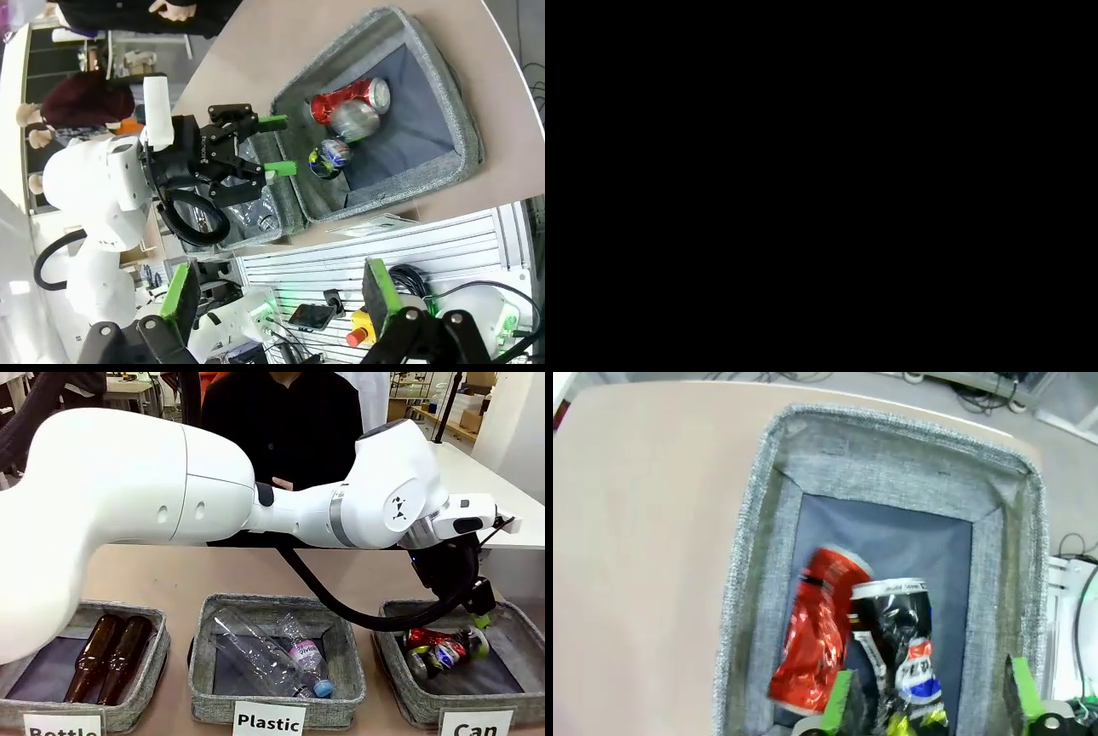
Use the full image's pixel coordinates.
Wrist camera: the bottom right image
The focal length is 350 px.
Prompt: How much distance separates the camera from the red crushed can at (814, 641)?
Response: Looks like 25.5 cm.

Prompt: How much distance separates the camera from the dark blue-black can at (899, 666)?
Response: Looks like 22.9 cm.

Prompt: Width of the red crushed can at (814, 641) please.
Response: Around 4.6 cm across.

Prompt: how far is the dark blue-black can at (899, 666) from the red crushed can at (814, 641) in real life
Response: Around 6.6 cm, point to point.

